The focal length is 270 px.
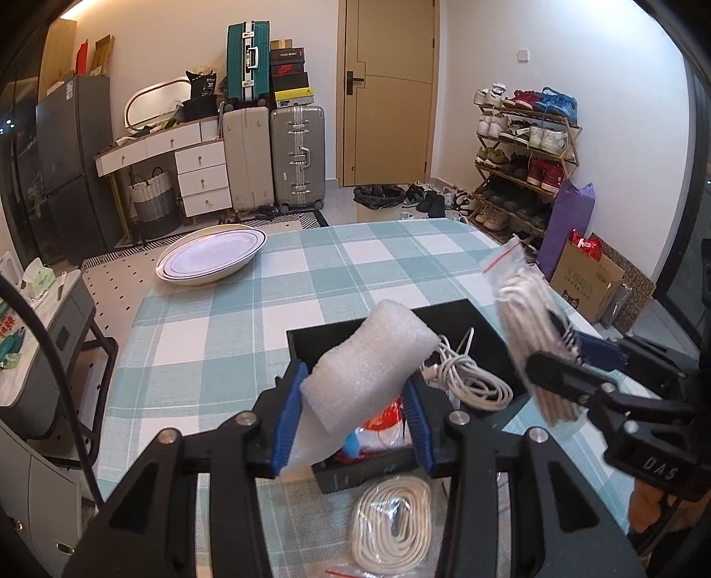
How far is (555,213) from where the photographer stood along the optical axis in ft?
3.48

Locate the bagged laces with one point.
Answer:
(529, 329)

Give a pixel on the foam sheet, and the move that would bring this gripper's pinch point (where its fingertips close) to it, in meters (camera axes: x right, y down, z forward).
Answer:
[369, 365], offset (0.006, -0.010, -0.035)

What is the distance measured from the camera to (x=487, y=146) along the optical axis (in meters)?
1.54

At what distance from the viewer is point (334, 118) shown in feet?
6.22

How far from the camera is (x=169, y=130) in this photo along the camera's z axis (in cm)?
117.8

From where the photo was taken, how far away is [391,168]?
2.33 m

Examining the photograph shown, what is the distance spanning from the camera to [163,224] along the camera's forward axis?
1532 mm

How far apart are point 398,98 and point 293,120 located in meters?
1.11

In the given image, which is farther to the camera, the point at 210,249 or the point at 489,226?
the point at 489,226

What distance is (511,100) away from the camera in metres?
1.06

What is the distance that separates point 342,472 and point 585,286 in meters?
1.32

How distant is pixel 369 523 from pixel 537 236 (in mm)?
1658

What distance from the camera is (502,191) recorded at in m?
1.50

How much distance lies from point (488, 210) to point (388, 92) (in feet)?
4.34

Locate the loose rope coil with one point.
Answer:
(391, 529)

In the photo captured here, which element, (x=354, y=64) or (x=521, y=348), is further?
(x=354, y=64)

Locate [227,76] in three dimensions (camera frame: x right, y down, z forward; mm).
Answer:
(-794, -1373, 1157)

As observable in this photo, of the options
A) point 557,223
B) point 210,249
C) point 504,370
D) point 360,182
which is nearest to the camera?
point 504,370

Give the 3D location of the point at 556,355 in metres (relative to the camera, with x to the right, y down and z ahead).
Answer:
(0.105, 0.031, 0.111)
